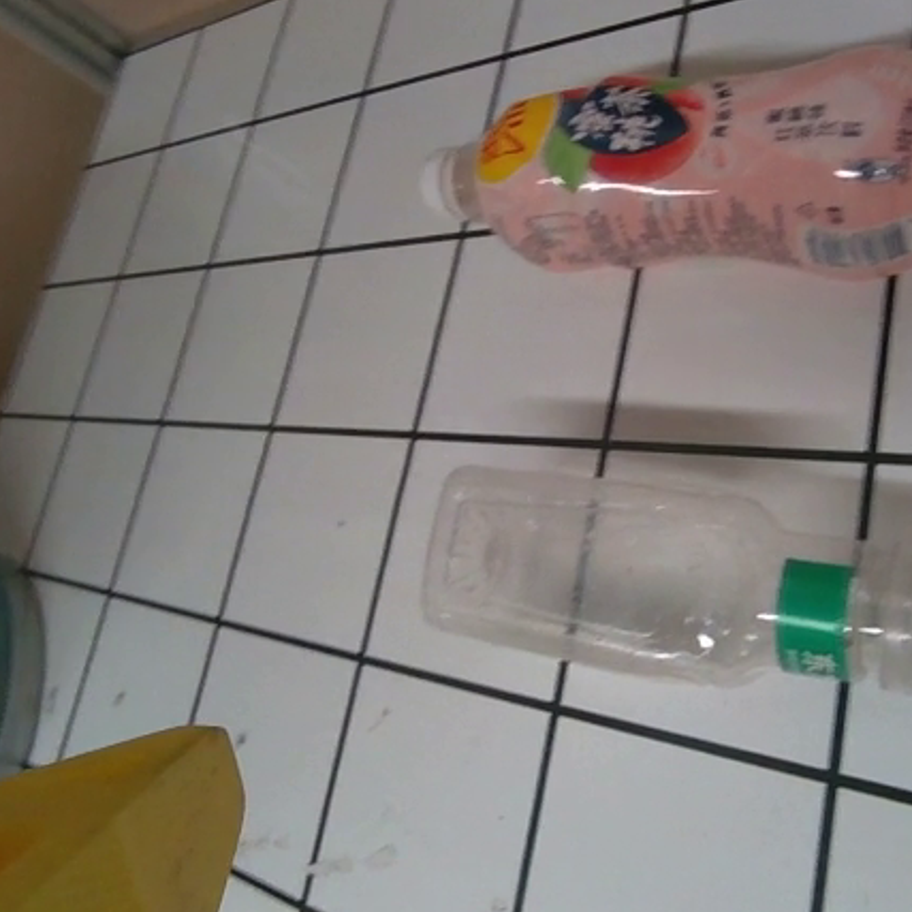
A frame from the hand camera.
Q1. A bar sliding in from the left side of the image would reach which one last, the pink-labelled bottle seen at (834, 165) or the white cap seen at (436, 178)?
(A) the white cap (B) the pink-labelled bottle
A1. B

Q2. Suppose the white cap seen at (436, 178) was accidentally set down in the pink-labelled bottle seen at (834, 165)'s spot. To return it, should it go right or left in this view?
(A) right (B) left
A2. B

